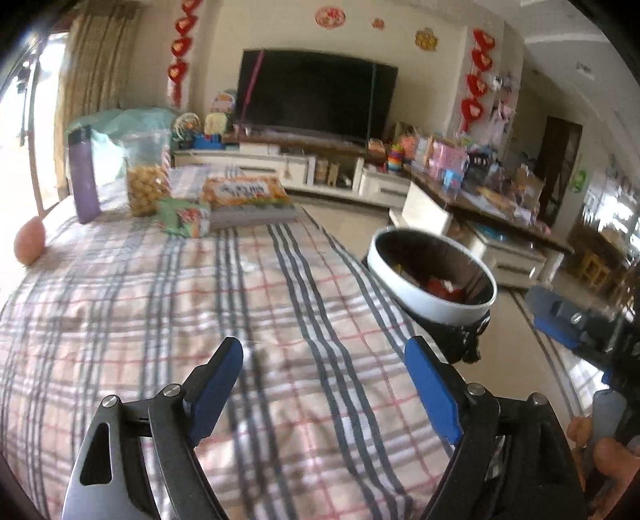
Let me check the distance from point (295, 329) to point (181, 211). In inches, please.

The real-world distance between point (295, 329) and point (181, 211) is approximately 9.5 inches.

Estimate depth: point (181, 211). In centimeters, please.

Point (181, 211) has a depth from the camera of 30.4 centimeters.

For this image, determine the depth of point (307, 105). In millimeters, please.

The distance between the lens and point (307, 105) is 1540 millimeters.

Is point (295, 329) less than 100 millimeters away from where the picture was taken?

No

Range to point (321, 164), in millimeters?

The distance between the lens and point (321, 164) is 1721 millimeters.

